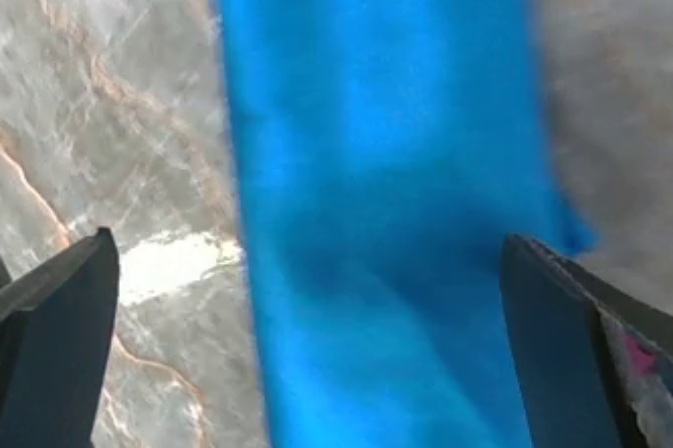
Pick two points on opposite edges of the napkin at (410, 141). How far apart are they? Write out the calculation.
True span ≈ 6.7 cm
Edges: (234, 161), (547, 126)
Span in the image = √((547 − 234)² + (161 − 126)²) = 315 px
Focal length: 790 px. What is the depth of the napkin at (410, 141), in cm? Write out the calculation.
Distance from the camera = focal length × true span ÷ span in the image = 790 × 6.7 ÷ 315 = 16.8 cm
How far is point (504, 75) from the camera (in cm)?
16.2
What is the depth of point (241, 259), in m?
0.19
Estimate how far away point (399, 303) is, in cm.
16.6
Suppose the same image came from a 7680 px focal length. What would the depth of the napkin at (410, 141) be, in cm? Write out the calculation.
Distance from the camera = focal length × true span ÷ span in the image = 7680 × 6.7 ÷ 315 = 163.4 cm
